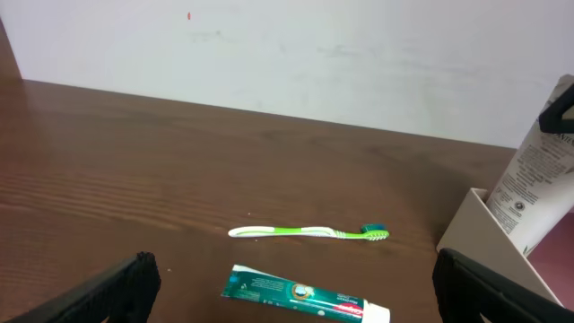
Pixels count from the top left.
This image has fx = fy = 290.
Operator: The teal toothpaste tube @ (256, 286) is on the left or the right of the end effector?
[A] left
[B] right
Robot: A
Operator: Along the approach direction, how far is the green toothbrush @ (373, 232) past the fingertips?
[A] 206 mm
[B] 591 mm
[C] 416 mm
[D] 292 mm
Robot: A
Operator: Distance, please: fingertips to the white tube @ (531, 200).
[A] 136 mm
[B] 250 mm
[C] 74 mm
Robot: B
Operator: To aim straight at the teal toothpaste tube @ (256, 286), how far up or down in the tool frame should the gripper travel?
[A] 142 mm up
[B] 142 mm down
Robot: B
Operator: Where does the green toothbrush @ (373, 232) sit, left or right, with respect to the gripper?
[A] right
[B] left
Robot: A
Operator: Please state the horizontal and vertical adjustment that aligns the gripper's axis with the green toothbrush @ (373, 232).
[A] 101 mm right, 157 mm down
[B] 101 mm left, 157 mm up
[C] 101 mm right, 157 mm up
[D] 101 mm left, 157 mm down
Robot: A
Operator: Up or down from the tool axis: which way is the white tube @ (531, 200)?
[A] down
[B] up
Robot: A
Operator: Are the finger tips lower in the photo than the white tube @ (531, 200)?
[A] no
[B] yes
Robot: B
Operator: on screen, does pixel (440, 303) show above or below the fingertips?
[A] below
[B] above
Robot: A
